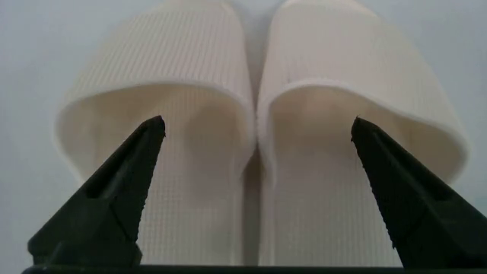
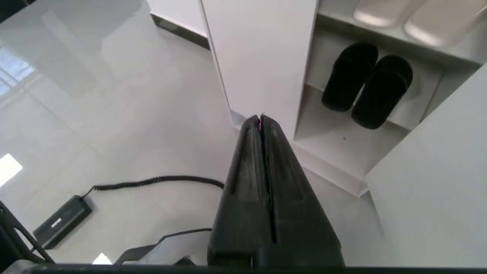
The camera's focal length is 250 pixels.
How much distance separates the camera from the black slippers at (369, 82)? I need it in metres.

0.599

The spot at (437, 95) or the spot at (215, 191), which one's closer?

spot at (437, 95)

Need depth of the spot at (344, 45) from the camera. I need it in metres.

0.675

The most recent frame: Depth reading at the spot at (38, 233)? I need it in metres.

0.908

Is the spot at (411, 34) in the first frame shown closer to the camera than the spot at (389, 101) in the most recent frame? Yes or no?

yes

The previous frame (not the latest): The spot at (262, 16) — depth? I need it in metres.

0.232

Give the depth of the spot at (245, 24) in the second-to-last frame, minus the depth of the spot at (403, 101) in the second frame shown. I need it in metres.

-0.362

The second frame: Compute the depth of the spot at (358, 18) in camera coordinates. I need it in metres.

0.438

